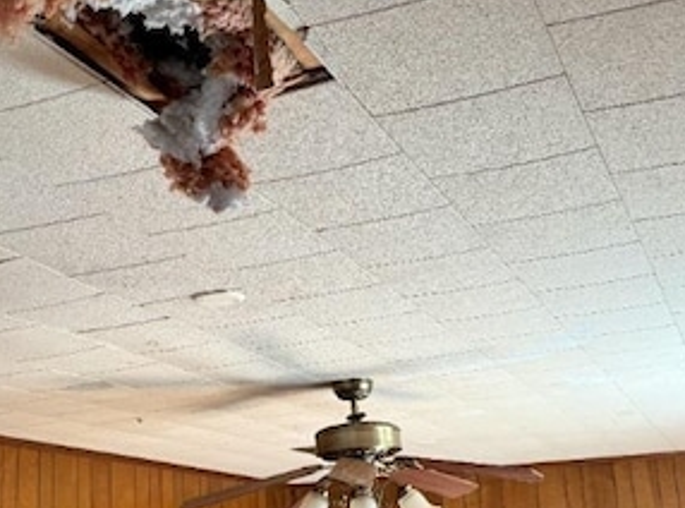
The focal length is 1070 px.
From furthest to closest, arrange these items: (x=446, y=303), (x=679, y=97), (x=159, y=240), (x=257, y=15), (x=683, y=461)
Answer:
(x=683, y=461), (x=446, y=303), (x=159, y=240), (x=679, y=97), (x=257, y=15)

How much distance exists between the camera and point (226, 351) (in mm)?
3237

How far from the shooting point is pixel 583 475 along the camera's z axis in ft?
20.8

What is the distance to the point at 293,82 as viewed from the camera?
5.35 ft

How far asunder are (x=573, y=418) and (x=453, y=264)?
2578 mm

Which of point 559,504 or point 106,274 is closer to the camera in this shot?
point 106,274

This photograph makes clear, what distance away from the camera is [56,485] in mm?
4741

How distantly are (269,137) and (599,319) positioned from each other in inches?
63.4

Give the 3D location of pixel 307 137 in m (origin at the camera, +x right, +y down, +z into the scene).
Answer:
(-0.06, -0.19, 1.81)

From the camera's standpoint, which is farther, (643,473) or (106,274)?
(643,473)

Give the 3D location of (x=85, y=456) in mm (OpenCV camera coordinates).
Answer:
(-1217, 957, 4957)

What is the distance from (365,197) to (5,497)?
299 cm

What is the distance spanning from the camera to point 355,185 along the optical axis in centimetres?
202

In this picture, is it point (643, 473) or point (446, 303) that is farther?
point (643, 473)

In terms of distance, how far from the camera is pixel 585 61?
1.60 metres

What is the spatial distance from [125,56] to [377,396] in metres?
2.72

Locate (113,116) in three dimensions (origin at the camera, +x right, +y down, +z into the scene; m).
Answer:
(-0.36, -0.22, 1.69)

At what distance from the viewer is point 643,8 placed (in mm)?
1465

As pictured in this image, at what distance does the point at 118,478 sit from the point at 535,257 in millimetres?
3320

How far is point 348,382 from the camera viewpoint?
3.72 m

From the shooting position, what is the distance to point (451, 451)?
5.67 meters

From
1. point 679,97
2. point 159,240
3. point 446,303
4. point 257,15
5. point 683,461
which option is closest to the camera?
point 257,15

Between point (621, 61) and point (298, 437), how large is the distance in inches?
142
